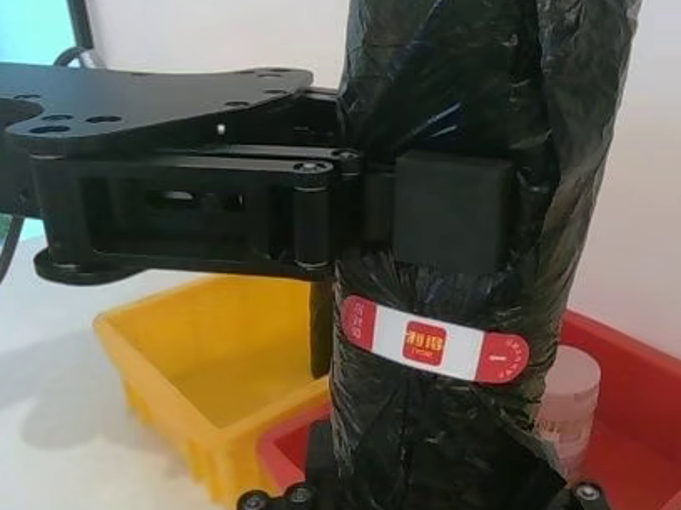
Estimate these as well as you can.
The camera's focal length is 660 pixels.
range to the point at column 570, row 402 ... 35.1 cm
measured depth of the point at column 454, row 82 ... 10.1 cm
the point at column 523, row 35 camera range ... 9.5 cm
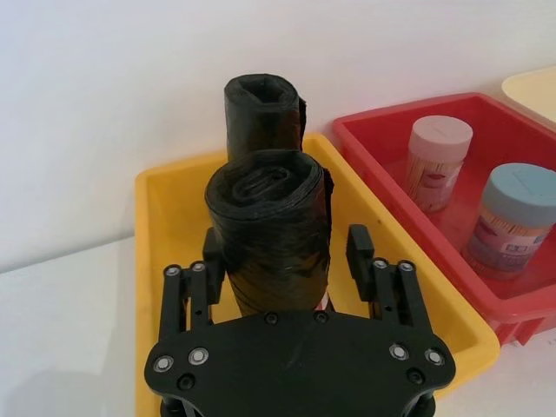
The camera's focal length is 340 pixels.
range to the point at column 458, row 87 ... 40.5 cm
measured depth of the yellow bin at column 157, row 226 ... 28.8 cm
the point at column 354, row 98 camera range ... 35.3 cm
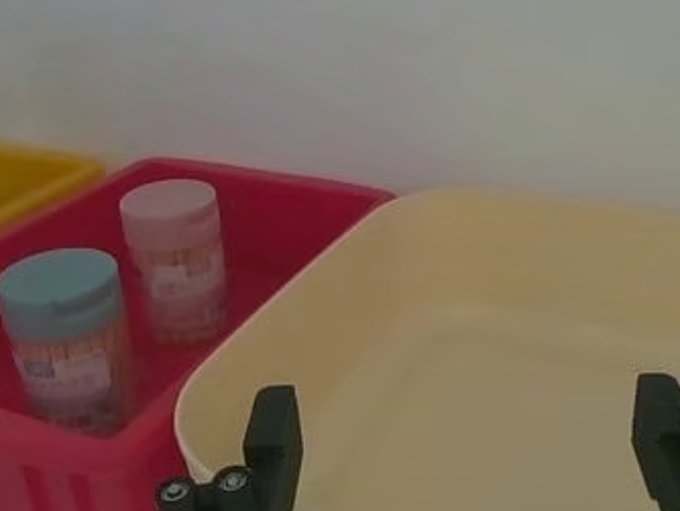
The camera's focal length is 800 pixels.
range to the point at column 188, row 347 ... 45.0 cm
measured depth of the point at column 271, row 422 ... 16.7 cm
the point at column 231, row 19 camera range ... 47.8 cm
